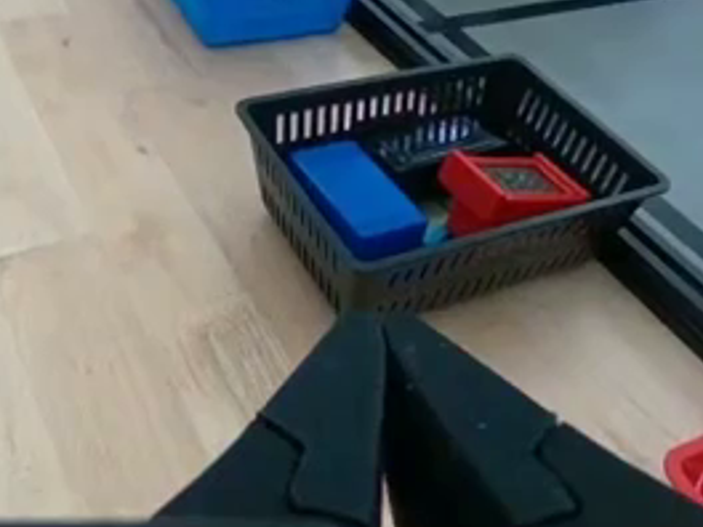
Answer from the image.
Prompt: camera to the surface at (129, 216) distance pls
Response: 15 in.

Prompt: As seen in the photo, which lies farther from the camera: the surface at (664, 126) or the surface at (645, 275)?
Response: The surface at (664, 126).

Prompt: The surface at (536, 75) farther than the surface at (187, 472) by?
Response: 5 in.

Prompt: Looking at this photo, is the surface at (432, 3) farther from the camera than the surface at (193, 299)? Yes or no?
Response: Yes.

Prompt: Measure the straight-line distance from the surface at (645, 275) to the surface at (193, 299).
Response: 8 in.

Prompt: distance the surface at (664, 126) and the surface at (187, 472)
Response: 81 in.

